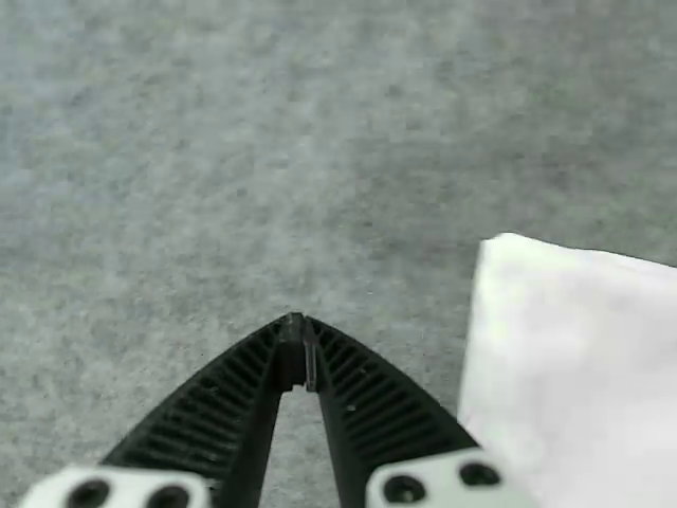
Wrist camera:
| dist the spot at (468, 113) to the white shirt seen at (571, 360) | 9.3cm. |
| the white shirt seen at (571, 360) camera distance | 16.9cm. |
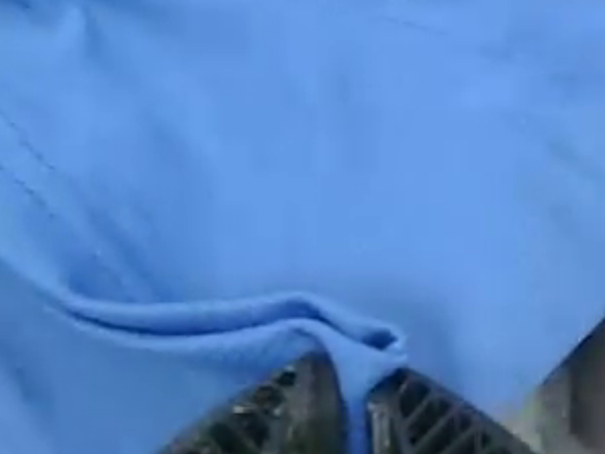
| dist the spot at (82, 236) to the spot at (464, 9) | 7.8cm. |
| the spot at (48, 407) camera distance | 17.7cm. |
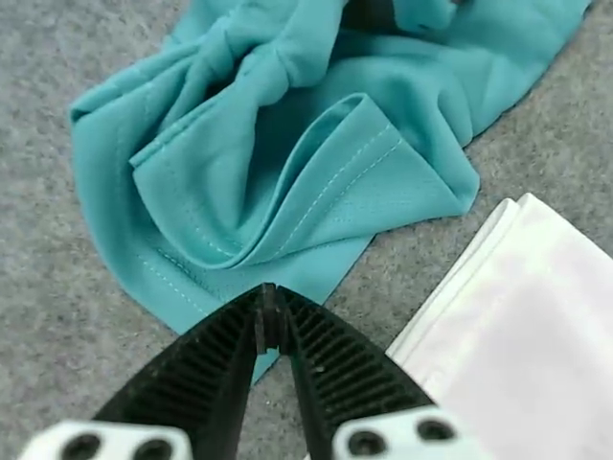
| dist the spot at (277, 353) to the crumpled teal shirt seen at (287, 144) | 6.7cm. |
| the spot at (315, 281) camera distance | 14.3cm. |
